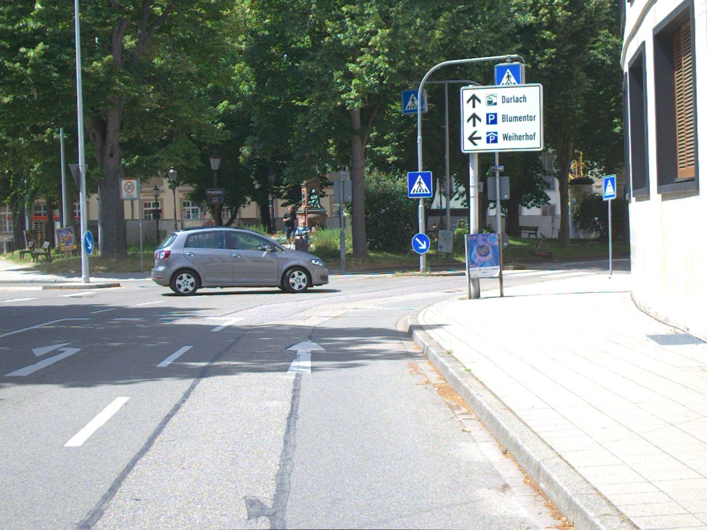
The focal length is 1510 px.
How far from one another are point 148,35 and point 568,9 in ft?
55.6

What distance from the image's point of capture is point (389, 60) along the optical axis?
4922 centimetres

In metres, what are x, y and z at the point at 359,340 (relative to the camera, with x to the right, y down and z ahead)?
(0.08, 1.00, 20.31)

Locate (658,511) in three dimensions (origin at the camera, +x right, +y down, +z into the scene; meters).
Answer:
(1.44, 1.16, 7.18)

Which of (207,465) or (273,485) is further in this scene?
(207,465)

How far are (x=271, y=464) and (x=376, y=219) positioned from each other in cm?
4478

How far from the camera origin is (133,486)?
873cm

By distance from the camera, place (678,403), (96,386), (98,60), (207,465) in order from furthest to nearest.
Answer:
(98,60), (96,386), (678,403), (207,465)

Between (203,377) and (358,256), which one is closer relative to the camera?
(203,377)

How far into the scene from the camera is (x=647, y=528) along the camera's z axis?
22.4ft

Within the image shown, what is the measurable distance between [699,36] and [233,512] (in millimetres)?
11725

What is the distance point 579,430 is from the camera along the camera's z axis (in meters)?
9.98

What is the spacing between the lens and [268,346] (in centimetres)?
1916

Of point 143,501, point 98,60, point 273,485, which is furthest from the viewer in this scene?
point 98,60

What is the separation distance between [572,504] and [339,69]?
142 ft

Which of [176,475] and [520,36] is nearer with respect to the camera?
[176,475]

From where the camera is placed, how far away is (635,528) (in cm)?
683

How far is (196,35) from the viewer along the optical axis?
55.1 m

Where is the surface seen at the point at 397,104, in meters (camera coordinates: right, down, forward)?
(1.53, -5.65, 53.52)

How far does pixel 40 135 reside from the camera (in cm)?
5926

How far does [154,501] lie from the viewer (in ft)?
26.9

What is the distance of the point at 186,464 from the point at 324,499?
136 centimetres

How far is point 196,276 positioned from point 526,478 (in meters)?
26.4
